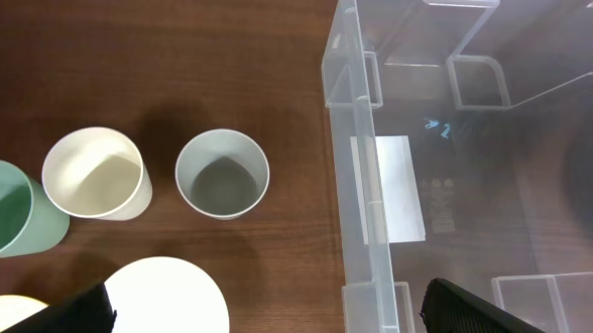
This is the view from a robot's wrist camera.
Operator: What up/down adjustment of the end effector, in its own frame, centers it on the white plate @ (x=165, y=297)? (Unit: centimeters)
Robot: down by 16.1 cm
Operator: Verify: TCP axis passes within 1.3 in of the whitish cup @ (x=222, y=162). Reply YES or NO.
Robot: NO
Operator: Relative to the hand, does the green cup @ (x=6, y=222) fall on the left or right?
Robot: left
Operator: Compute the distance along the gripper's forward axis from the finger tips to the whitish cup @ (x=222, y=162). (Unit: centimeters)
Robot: approximately 24.8 cm
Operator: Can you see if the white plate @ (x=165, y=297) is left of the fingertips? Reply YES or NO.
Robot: YES
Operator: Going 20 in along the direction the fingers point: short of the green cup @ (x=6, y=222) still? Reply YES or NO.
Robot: NO
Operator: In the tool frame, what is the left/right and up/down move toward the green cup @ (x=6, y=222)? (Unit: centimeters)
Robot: left by 25.3 cm, down by 9.8 cm
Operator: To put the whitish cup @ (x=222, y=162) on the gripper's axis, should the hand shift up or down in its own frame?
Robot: down
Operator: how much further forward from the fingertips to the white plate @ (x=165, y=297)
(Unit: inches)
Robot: approximately 6.3 in
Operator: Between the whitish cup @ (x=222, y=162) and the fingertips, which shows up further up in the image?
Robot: the whitish cup @ (x=222, y=162)
